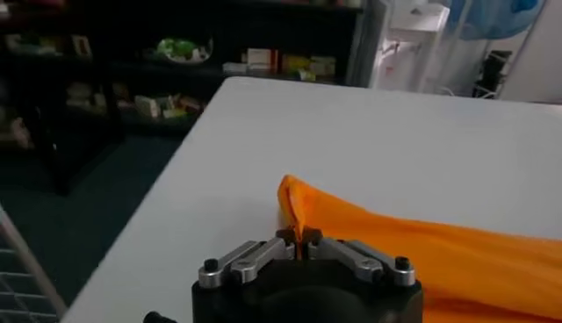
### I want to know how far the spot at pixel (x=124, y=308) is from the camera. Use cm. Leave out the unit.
19.9

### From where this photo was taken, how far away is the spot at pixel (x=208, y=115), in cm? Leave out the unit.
44.8

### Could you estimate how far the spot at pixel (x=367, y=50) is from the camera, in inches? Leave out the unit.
60.5

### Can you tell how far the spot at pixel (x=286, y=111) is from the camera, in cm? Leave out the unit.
47.9

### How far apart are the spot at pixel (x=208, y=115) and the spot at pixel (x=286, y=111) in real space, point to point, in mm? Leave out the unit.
126

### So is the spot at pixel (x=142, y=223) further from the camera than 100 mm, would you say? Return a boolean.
true

